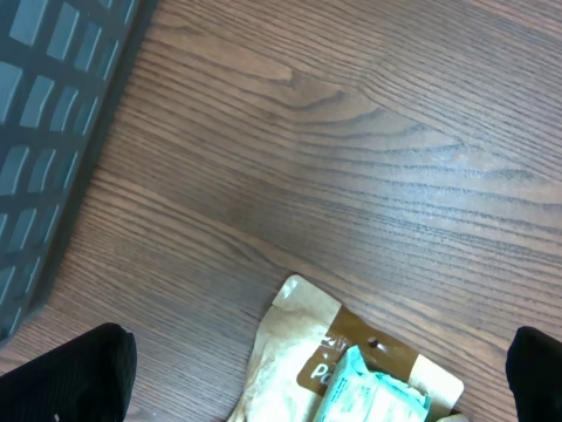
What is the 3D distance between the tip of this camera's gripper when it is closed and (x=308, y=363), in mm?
185

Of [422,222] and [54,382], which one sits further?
[422,222]

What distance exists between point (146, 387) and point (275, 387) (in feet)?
0.356

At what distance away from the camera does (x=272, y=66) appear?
0.900 ft

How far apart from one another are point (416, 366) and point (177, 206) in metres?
0.212

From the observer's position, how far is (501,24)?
0.833 feet

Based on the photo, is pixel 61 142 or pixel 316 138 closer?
pixel 61 142

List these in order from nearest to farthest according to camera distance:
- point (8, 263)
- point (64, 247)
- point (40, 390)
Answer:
point (40, 390) < point (8, 263) < point (64, 247)

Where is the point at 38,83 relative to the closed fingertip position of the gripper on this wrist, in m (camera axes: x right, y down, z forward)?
(-0.122, -0.094, 0.095)

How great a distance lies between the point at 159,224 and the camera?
0.292 metres

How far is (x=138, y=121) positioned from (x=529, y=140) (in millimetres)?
284

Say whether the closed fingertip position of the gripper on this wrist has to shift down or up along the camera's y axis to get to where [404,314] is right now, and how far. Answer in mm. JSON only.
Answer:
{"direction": "down", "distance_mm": 43}

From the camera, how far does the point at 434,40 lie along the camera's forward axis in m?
0.260

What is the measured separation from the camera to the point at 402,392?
249 millimetres

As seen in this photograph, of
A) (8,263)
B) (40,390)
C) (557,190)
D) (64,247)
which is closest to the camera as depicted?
(40,390)

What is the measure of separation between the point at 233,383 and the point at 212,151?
176mm

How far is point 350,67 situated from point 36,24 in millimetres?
183

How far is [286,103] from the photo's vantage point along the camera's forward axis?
275 millimetres

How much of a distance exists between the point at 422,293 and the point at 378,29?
0.632 feet

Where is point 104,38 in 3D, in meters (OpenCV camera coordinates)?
(-0.100, -0.099, 0.225)

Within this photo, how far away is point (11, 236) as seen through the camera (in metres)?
0.220

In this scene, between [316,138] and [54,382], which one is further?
[316,138]

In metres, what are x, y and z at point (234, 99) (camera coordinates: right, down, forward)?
(-0.033, -0.081, 0.279)

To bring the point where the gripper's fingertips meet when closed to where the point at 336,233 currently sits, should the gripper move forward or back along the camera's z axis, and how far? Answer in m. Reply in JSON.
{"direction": "forward", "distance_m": 0.182}

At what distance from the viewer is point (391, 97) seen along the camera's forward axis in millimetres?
266

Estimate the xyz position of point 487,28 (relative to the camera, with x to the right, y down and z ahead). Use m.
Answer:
(0.146, -0.128, 0.255)

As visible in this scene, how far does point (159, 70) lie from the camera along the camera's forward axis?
0.284 m
